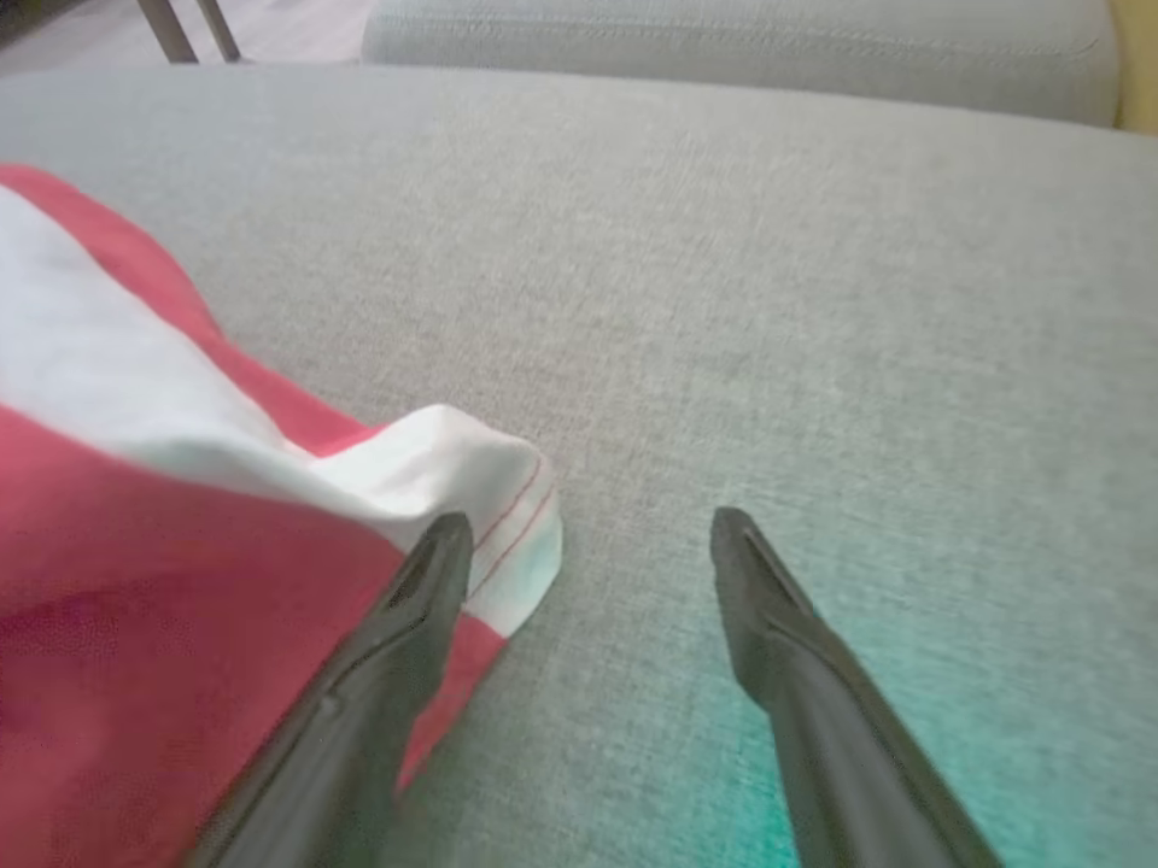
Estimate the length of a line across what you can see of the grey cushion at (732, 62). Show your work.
Physical size ≈ 49.4 cm
Endpoints: (392, 62), (1117, 62)
Size in the image = 1117 - 392 = 725 px
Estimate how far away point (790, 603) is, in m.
0.08
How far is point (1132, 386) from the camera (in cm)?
13.3
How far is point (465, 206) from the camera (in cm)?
19.5
